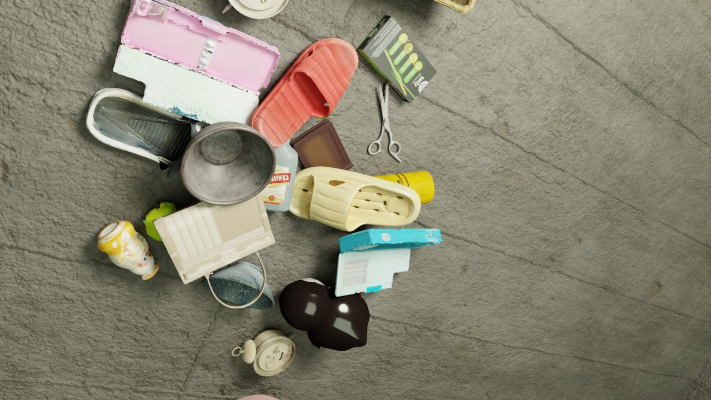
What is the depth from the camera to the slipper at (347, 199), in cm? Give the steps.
Edge pixels: (293, 187), (416, 217)
True size across the view ≈ 23.7 cm
Apparent size = √((416 − 293)² + (217 − 187)²) = 127 px
Focal length ≈ 510 px
Depth = focal length × true size ÷ apparent size = 510 × 23.7 ÷ 127 = 95.2 cm
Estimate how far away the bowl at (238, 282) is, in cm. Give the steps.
Edge pixels: (203, 285), (268, 285)
True size across the view ≈ 12.2 cm
Apparent size = 268 − 203 = 65 px
Depth = focal length × true size ÷ apparent size = 510 × 12.2 ÷ 65 = 95.7 cm
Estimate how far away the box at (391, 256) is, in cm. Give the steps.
Edge pixels: (338, 254), (441, 241)
True size across the view ≈ 21.2 cm
Apparent size = √((441 − 338)² + (254 − 241)²) = 104 px
Depth = focal length × true size ÷ apparent size = 510 × 21.2 ÷ 104 = 104.0 cm
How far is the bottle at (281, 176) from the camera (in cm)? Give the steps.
Edge pixels: (287, 141), (273, 211)
True size across the view ≈ 12.9 cm
Apparent size = √((287 − 273)² + (211 − 141)²) = 71 px
Depth = focal length × true size ÷ apparent size = 510 × 12.9 ÷ 71 = 92.7 cm
